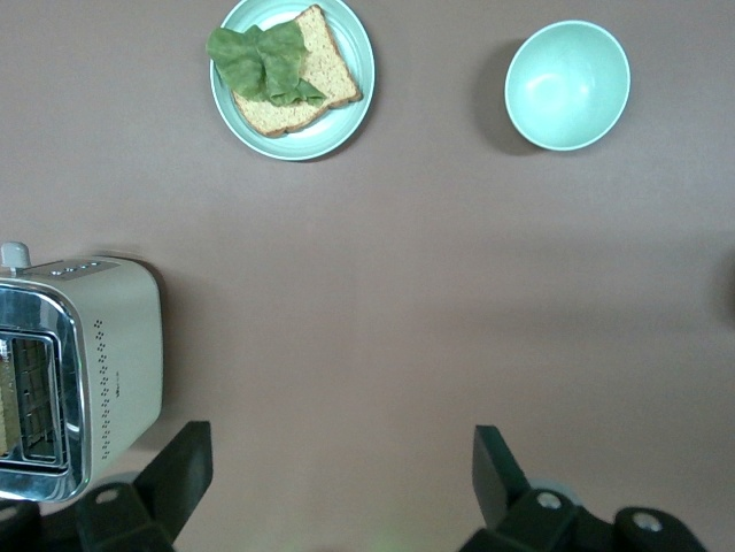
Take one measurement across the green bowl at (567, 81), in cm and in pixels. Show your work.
Actual size: about 13.2 cm
Opposite edges: (505, 85), (629, 85)
Apparent size = 629 - 505 = 124 px
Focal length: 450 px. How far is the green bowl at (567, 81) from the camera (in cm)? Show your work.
Depth = focal length * actual size / apparent size = 450 * 13.2 / 124 = 47.9 cm
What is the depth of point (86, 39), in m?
0.56
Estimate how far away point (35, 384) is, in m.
0.48
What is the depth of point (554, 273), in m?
0.58
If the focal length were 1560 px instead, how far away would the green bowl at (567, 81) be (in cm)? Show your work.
Depth = focal length * actual size / apparent size = 1560 * 13.2 / 124 = 166.1 cm
